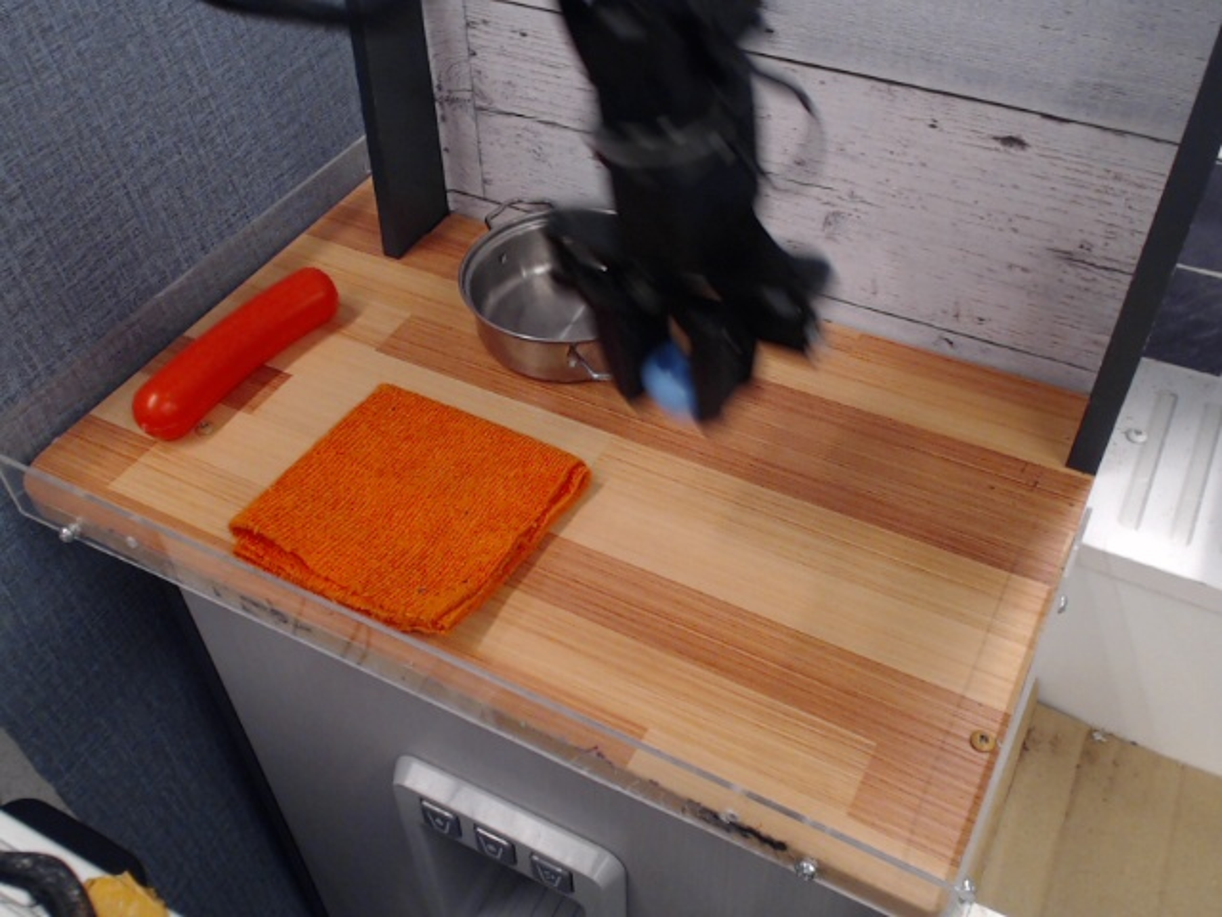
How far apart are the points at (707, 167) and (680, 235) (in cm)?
2.1
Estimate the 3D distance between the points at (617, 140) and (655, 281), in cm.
6.4
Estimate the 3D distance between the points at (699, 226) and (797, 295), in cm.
3.5
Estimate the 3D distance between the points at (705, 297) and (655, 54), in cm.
8.3
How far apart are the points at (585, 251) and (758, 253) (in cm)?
6.9
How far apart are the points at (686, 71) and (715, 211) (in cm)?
5.1
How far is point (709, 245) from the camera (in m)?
0.350
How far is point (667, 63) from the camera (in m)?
0.303
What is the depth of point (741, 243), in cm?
34.8
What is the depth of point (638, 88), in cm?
31.2
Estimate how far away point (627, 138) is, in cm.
31.4
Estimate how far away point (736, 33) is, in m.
0.316
